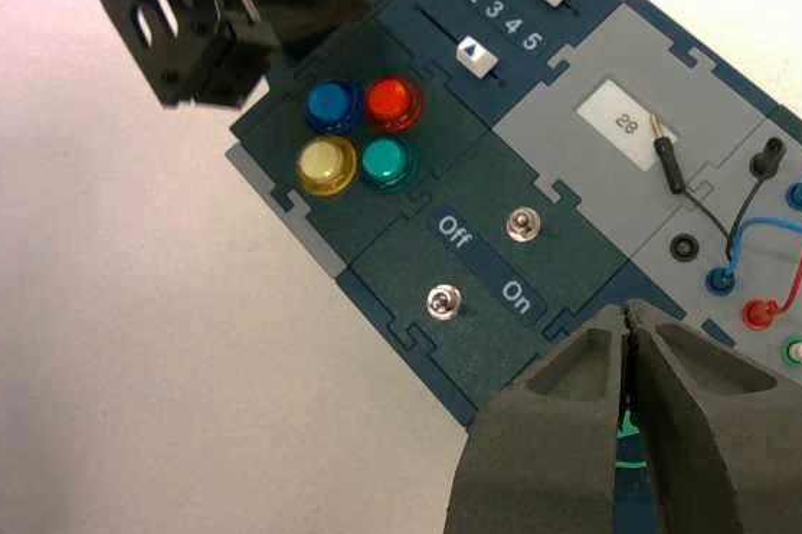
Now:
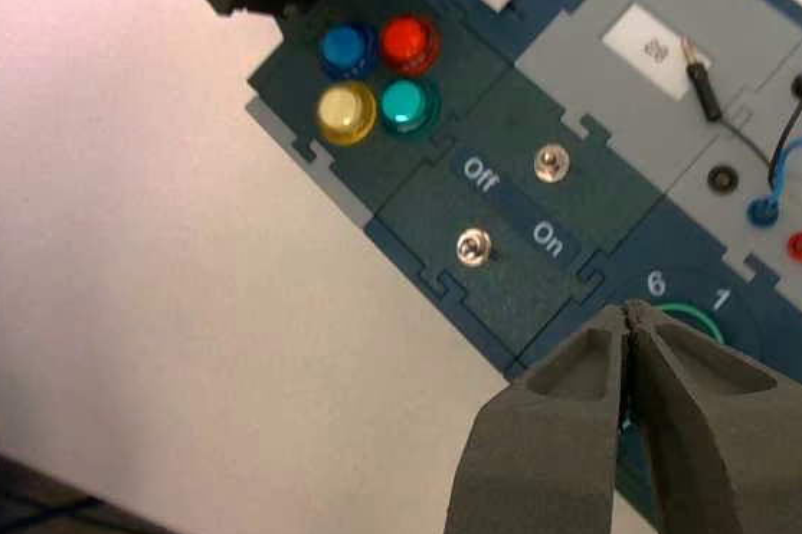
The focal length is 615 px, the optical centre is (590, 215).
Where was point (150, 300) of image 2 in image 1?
[103, 339]
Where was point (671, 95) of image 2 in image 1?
[639, 166]
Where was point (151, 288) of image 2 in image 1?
[105, 327]
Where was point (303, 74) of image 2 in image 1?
[286, 125]
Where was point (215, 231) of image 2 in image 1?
[179, 271]
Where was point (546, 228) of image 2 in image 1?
[515, 286]
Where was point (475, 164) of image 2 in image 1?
[450, 222]
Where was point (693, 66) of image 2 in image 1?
[660, 141]
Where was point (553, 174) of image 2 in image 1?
[524, 235]
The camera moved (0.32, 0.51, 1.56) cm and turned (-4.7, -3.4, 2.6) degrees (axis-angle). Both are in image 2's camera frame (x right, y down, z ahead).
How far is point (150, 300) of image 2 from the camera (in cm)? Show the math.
In image 1: (103, 339)
Lens distortion: small
With the camera's turn undone = (103, 339) rotated by (4.7, 3.4, -2.6) degrees = (171, 303)
Parallax in x = 171 - 150 = 21 px
Pixels from centre = 171 - 590 = -419 px
Depth = (focal length * move right - pixels from centre * move ahead) / parallax = (615 * 0.32 - (-419) * 1.56) / 21 = (196.8 - (-653.64)) / 21 = 850.44 / 21 = 40.5 cm
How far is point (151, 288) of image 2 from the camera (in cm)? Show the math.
In image 1: (105, 327)
Lens distortion: small
With the camera's turn undone = (105, 327) rotated by (4.7, 3.4, -2.6) degrees = (171, 292)
Parallax in x = 171 - 151 = 20 px
Pixels from centre = 171 - 590 = -419 px
Depth = (focal length * move right - pixels from centre * move ahead) / parallax = (615 * 0.32 - (-419) * 1.56) / 20 = (196.8 - (-653.64)) / 20 = 850.44 / 20 = 42.5 cm
